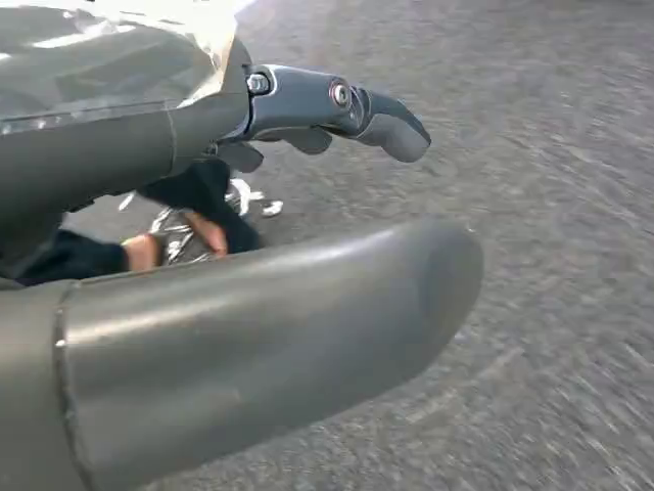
Q: Give the 3D distance separating pixel (518, 220) and pixel (649, 332).
A: 22.8 cm
Q: So how far away from us is pixel (319, 474) in this picture?
A: 59.1 cm
Q: Which is closest to the camera between pixel (518, 220) and pixel (649, 332)?
A: pixel (649, 332)
Q: If you measured straight from pixel (388, 408) to pixel (362, 418) with a ruler, what would you get?
A: 4.1 cm
Q: Judging from the image, how far is pixel (647, 305) from pixel (319, 474)?
A: 47.2 cm
Q: How far from the camera would you say pixel (388, 408) is?
A: 60.6 cm
